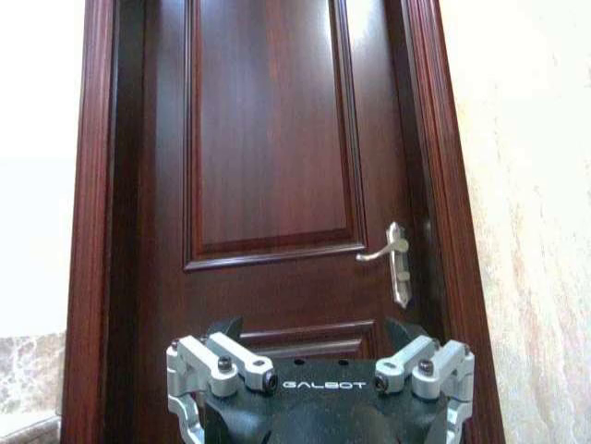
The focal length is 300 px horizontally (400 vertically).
<question>How much more remote from the camera is the surface at (x=204, y=139) than the surface at (x=421, y=143)? I need it in centimetres.</question>
<answer>Around 11.4 cm.</answer>
<question>I'd like to know which is nearer the camera: the surface at (x=459, y=288) or the surface at (x=168, y=249).</question>
<answer>The surface at (x=459, y=288).</answer>
<question>Depth to the surface at (x=46, y=339), please. I need it in centimetres.</question>
<answer>Around 60.2 cm.</answer>
<question>i need the depth for the surface at (x=392, y=117)
I need it in centimetres.</question>
<answer>Around 75.5 cm.</answer>
